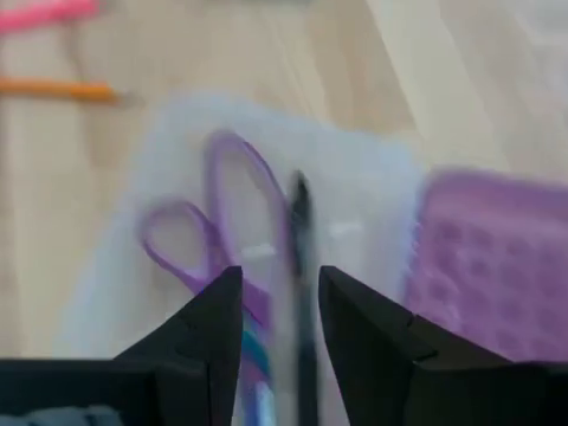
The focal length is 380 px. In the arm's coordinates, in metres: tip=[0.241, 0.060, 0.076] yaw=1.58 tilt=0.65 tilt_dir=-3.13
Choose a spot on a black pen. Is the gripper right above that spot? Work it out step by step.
Black pen: at (301, 253)
Going straight down, the gripper lands at: (265, 300)
Gap right in the image ~ 0.018 m
Gap up in the image ~ 0.023 m
Image right, in the arm's axes = (cos(yaw), sin(yaw)) = (cos(1.58), sin(1.58)) = (-0.009, 1.000)
Image up, in the arm's axes = (-sin(yaw), cos(yaw)) = (-1.000, -0.009)
Move = gap right * image right + gap up * image up = 0.018 * (-0.009, 1.000) + 0.023 * (-1.000, -0.009) = (-0.023, 0.018) m
New position = tip + move = (0.241, 0.060) + (-0.023, 0.018) = (0.218, 0.078) m
Distance to move = sqrt((-0.023)**2 + 0.018**2) = 0.029 m
Lined up (within 0.02 m)? 0.029 >= 0.02, so no
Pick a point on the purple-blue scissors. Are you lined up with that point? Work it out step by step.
Purple-blue scissors: at (219, 225)
Going straight down, the gripper lands at: (265, 300)
Gap right in the image ~ -0.024 m
Gap up in the image ~ 0.038 m
Image right, in the arm's axes = (cos(yaw), sin(yaw)) = (cos(1.58), sin(1.58)) = (-0.009, 1.000)
Image up, in the arm's axes = (-sin(yaw), cos(yaw)) = (-1.000, -0.009)
Move = gap right * image right + gap up * image up = -0.024 * (-0.009, 1.000) + 0.038 * (-1.000, -0.009) = (-0.038, -0.024) m
New position = tip + move = (0.241, 0.060) + (-0.038, -0.024) = (0.203, 0.036) m
Distance to move = sqrt((-0.038)**2 + (-0.024)**2) = 0.045 m
Lined up (within 0.02 m)? 0.045 >= 0.02, so no
